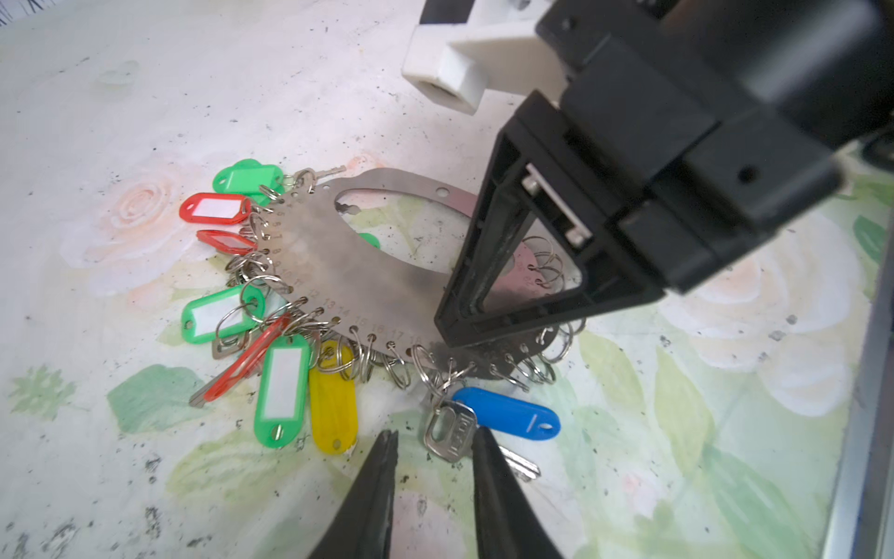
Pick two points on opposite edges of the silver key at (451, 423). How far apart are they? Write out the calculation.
True size ≈ 2.5 cm
Edges: (441, 458), (458, 403)
Size in pixels = √((458 - 441)² + (458 - 403)²) = 58 px
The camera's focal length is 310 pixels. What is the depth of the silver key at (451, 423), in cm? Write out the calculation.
Distance = focal length × true size / size in pixels = 310 × 2.5 / 58 = 13.4 cm
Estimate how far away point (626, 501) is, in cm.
13.5
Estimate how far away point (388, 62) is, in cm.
28.1
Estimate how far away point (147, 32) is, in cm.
30.7
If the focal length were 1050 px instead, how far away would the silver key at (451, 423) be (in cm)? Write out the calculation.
Distance = focal length × true size / size in pixels = 1050 × 2.5 / 58 = 45.3 cm
